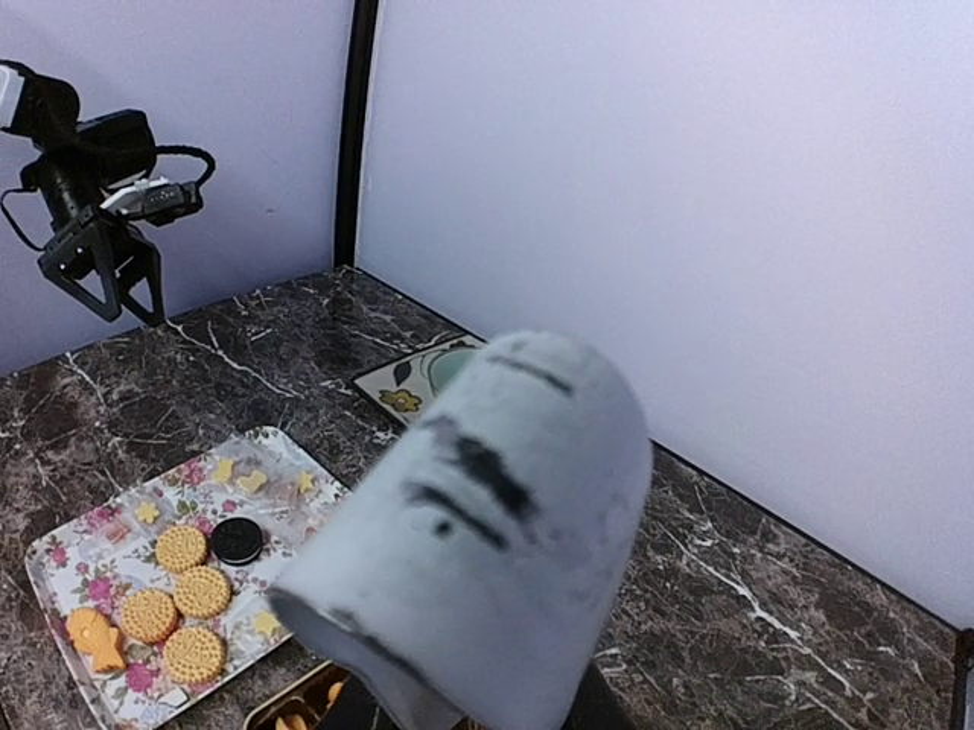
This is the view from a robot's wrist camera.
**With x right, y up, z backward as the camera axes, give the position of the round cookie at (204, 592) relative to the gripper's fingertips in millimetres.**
[-211, -125, -252]

